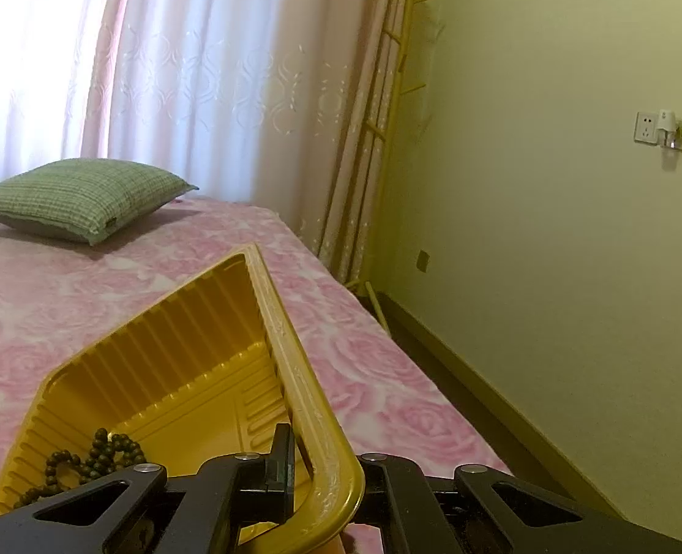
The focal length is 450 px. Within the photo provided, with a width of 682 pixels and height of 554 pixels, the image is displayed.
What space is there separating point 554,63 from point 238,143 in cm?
128.5

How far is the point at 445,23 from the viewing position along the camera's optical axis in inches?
73.90

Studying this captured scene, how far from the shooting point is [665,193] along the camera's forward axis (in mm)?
948

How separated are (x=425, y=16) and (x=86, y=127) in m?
1.607

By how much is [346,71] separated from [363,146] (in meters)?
0.354

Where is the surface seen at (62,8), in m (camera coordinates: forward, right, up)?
(1.419, -1.124, 1.179)

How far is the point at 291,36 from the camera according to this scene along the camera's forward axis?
1.775m

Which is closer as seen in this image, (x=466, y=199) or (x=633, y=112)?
(x=633, y=112)

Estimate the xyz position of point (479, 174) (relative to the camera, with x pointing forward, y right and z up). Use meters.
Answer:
(1.697, 0.536, 0.405)

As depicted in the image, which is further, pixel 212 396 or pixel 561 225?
pixel 561 225

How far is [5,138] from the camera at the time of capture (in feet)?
4.949

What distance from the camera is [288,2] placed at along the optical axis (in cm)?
172.0

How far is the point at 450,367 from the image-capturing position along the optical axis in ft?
5.833

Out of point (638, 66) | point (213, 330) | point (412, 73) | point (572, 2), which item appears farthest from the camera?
point (412, 73)

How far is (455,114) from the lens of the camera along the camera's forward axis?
1.839 meters

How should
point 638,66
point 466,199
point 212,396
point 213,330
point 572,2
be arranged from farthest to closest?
point 466,199 → point 572,2 → point 638,66 → point 213,330 → point 212,396

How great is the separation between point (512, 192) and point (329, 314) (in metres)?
1.153

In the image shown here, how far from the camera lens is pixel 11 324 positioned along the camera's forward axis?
456mm

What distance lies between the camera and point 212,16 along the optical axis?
1.642 m

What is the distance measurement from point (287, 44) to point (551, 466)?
1.881m

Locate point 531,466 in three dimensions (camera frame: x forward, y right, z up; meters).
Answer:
(1.257, 0.608, -0.572)

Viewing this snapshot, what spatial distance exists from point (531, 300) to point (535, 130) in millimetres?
574

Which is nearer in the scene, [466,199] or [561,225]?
[561,225]
